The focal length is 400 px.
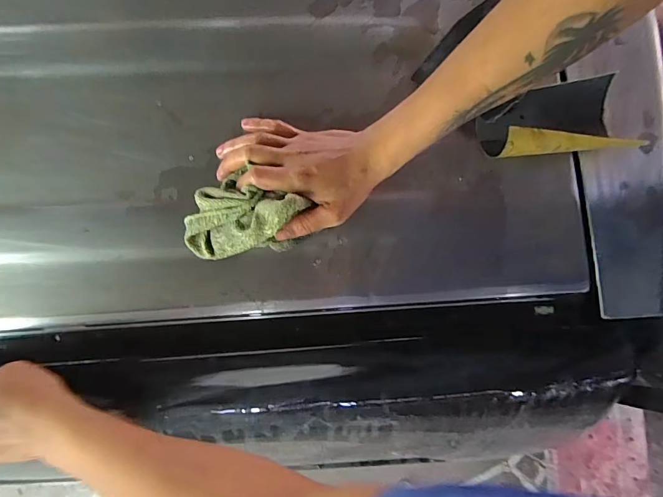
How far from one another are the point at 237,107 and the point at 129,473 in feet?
1.15

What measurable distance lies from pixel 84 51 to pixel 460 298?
0.48 m

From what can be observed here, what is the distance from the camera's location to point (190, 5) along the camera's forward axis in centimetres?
42.9

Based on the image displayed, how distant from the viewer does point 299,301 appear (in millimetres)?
415

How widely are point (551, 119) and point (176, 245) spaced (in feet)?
1.38

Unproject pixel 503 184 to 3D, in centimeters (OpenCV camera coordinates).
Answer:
(18.1, -6.8, 44.9)

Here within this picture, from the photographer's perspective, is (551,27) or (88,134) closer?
(551,27)

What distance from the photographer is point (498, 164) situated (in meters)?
0.45

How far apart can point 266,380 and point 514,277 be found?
278mm

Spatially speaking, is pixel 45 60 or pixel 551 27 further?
pixel 45 60

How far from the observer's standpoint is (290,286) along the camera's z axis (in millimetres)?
415

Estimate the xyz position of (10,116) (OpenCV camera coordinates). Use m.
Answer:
(-0.334, -0.137, 0.383)

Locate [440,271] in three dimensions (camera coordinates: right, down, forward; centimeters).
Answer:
(11.2, 2.5, 43.5)

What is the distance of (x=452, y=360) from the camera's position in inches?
17.26

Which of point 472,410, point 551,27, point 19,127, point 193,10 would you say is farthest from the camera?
point 472,410

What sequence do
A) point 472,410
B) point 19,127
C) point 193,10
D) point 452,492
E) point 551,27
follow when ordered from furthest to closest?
point 472,410 > point 193,10 > point 19,127 > point 551,27 > point 452,492

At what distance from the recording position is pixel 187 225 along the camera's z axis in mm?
376

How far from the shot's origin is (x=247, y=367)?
1.313ft

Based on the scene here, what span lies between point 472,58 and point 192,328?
1.163 feet

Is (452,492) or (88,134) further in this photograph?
(88,134)

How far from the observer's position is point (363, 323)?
0.43 metres

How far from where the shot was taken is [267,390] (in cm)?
40.6

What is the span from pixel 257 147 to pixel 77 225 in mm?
199
